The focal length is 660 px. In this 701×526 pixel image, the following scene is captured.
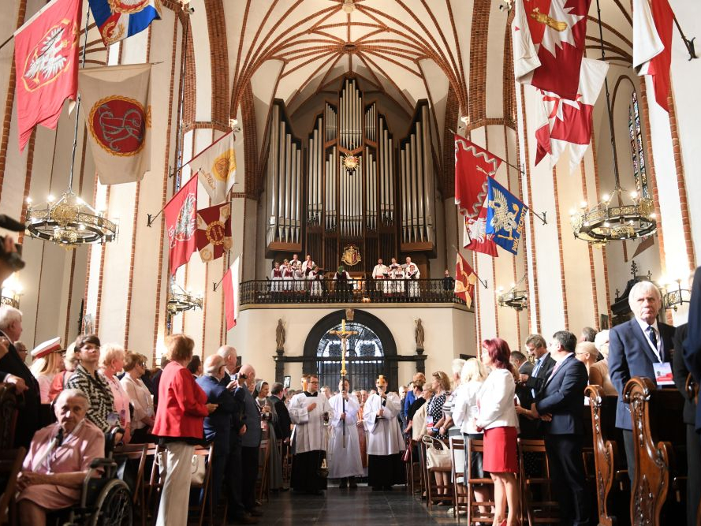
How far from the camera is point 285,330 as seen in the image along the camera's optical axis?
19.8m

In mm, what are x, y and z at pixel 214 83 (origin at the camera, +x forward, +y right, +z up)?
(17825, -3647, 4837)

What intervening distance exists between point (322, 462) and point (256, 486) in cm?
140

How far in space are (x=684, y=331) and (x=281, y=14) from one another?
18142 millimetres

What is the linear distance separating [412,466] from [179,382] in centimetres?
572

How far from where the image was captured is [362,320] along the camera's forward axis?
65.3 feet

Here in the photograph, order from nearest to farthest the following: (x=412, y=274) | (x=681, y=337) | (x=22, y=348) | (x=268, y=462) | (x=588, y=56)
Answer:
(x=681, y=337), (x=22, y=348), (x=268, y=462), (x=588, y=56), (x=412, y=274)

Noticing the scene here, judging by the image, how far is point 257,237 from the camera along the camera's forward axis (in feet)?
78.1

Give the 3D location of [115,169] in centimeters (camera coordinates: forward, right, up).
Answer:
(697, -246, 98)

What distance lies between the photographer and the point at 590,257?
37.3 ft

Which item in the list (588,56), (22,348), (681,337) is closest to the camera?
(681,337)

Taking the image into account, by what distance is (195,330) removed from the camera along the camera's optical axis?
1693 centimetres

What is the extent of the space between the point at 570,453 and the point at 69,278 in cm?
1430

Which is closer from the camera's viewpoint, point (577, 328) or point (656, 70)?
point (656, 70)

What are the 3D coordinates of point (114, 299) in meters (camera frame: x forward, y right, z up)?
(10.52, -3.73, -0.57)

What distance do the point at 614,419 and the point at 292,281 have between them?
15.9m

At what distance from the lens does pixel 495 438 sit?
5.16 metres

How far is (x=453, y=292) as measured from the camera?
65.9ft

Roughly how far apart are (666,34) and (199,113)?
512 inches

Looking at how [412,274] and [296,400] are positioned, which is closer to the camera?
[296,400]

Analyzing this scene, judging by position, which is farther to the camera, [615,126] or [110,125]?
[615,126]

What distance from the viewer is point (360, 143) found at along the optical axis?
2370 centimetres

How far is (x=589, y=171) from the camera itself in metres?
11.6
